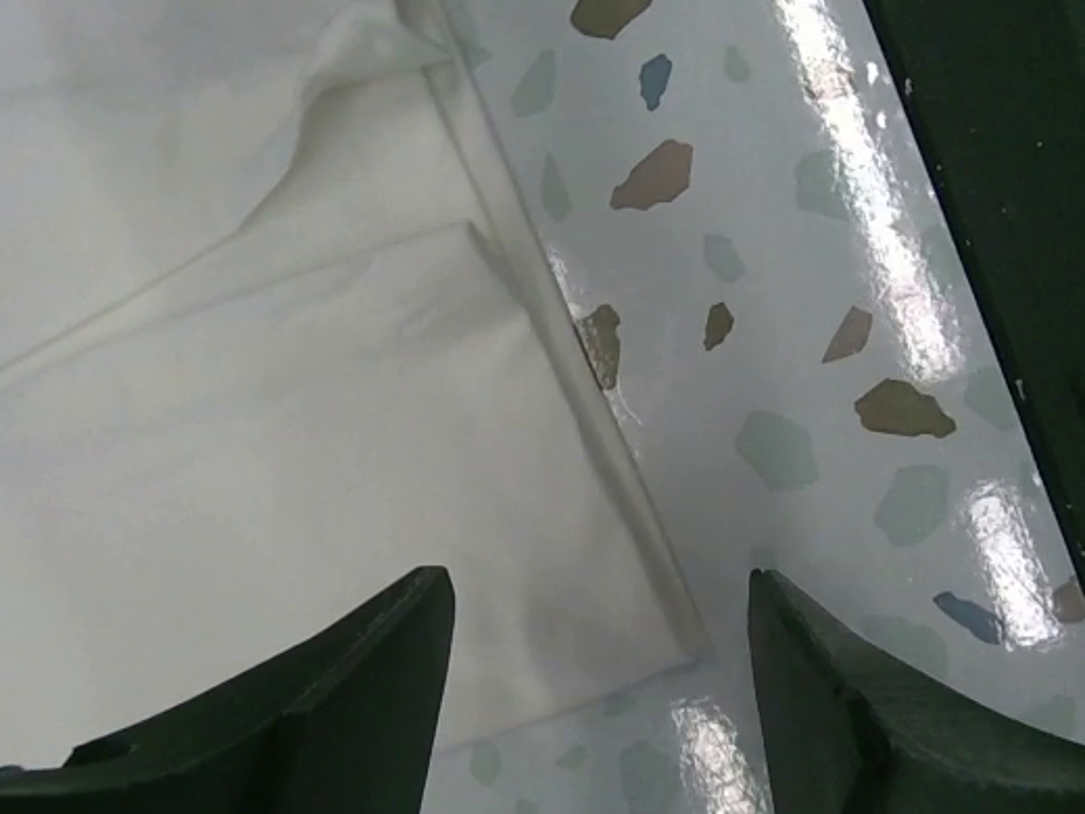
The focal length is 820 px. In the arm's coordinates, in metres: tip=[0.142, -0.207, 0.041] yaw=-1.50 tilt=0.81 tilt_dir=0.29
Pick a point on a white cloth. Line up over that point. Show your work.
White cloth: at (186, 495)
Where the gripper would land: (641, 551)
Offset right in the picture ≈ -0.117 m
Offset up in the picture ≈ 0.008 m
Picture right, in the arm's axes = (cos(yaw), sin(yaw)) = (cos(-1.50), sin(-1.50)) = (0.071, -0.997)
Picture up, in the arm's axes = (-sin(yaw), cos(yaw)) = (0.997, 0.071)
Move = offset right × picture right + offset up × picture up = -0.117 × (0.071, -0.997) + 0.008 × (0.997, 0.071) = (0.000, 0.117) m
Goal = tip + move = (0.142, -0.207) + (0.000, 0.117) = (0.142, -0.090) m
Distance to move = √(0.000² + 0.117²) = 0.117 m
Lined up to begin with (within 0.02 m)? 0.117 ≥ 0.02, so no
